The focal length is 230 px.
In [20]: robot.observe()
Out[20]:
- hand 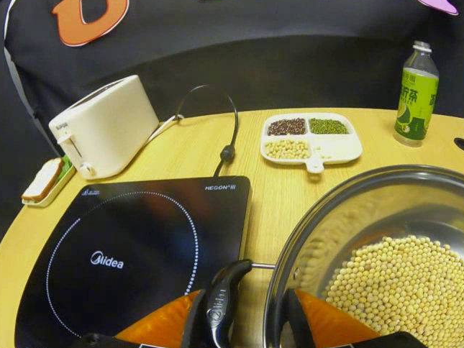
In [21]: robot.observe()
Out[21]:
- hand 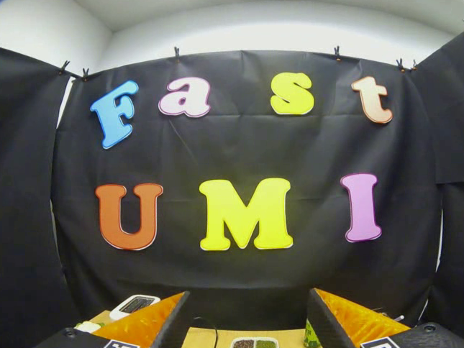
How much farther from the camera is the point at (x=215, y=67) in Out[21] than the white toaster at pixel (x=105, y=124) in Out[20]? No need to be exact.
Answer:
64 cm
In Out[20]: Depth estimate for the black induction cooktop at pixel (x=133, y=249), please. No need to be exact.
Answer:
21 cm
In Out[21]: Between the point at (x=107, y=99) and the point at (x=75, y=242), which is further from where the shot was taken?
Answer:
the point at (x=107, y=99)
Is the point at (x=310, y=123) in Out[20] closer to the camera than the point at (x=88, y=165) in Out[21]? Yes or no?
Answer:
yes
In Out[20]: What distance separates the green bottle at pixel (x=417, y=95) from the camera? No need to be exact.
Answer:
26 cm
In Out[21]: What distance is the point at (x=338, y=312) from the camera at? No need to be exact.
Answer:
10 cm
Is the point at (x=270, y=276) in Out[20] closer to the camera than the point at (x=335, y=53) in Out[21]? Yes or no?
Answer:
yes
